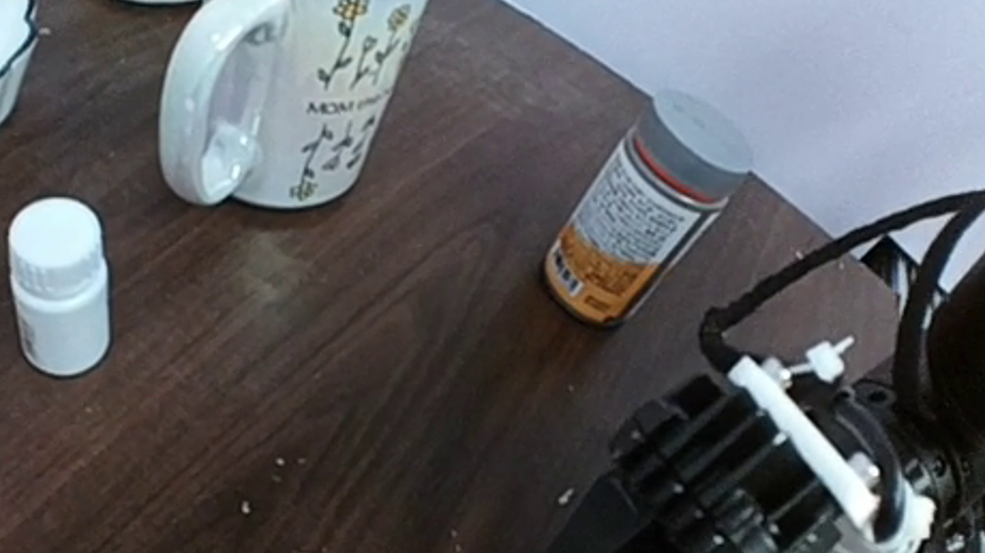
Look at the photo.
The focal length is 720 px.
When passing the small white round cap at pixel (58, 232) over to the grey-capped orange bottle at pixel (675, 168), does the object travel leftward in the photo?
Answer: no
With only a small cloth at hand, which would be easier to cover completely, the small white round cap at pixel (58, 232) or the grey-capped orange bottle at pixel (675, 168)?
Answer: the small white round cap
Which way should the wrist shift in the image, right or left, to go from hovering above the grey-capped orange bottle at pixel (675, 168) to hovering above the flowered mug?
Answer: left
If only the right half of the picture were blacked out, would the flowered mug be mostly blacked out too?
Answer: no
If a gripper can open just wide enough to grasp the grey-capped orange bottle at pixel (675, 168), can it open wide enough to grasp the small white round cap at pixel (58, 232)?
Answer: yes
